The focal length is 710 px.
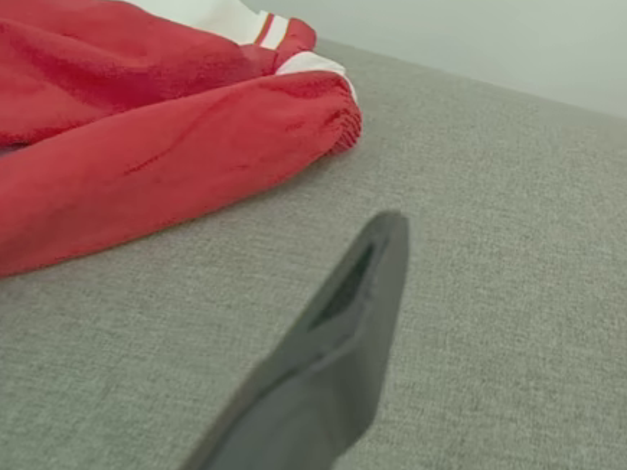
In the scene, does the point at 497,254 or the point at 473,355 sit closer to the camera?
the point at 473,355

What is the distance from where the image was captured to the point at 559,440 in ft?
0.683

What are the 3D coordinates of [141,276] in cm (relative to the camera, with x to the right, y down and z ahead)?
(-5.2, 1.2, 25.3)

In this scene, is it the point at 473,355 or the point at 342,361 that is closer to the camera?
the point at 342,361

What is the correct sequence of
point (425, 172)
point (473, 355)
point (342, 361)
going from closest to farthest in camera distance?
point (342, 361), point (473, 355), point (425, 172)

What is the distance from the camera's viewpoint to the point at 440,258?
0.269m

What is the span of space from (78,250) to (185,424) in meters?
0.074

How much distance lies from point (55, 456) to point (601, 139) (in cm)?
29.5

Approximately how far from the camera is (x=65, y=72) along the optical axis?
0.919 feet

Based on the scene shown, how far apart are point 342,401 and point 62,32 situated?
24.5 centimetres

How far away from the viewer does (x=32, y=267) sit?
25.0 centimetres

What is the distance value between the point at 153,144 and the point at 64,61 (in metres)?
0.056

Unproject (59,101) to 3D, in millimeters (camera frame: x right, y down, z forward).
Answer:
(-85, -47, 275)

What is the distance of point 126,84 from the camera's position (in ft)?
0.919

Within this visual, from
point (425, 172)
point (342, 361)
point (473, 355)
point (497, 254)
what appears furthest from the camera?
point (425, 172)

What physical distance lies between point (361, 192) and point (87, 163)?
4.02 inches

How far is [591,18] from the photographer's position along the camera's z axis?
542 mm

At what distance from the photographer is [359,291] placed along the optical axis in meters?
0.097

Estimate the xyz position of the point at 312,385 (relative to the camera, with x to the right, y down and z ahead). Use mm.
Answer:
(0, 16, 82)

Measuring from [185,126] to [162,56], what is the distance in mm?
40

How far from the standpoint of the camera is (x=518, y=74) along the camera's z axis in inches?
23.04

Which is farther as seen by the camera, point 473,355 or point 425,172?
point 425,172

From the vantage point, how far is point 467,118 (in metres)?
0.370
